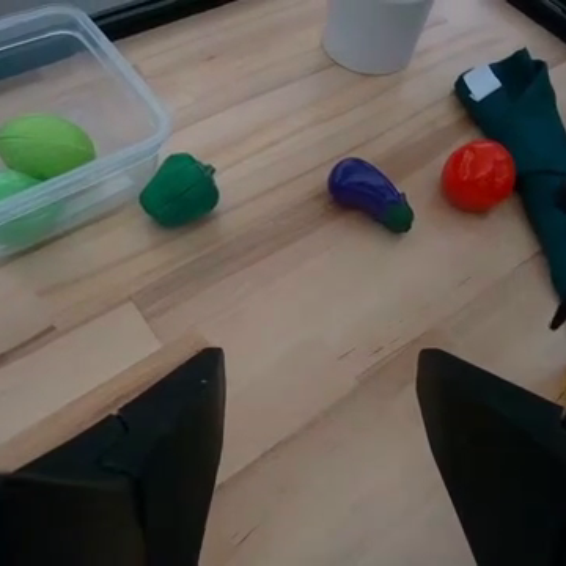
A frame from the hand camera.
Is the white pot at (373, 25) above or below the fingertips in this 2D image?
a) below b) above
b
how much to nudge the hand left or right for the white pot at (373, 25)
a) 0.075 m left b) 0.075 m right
b
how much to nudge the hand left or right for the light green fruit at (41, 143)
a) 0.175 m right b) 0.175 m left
b
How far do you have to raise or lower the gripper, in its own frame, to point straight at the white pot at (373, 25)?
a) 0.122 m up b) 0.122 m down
a
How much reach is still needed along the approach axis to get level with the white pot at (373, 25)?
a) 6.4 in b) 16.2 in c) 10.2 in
b
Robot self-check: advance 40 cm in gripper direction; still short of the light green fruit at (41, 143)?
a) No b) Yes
a
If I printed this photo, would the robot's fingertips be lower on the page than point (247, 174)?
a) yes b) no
a
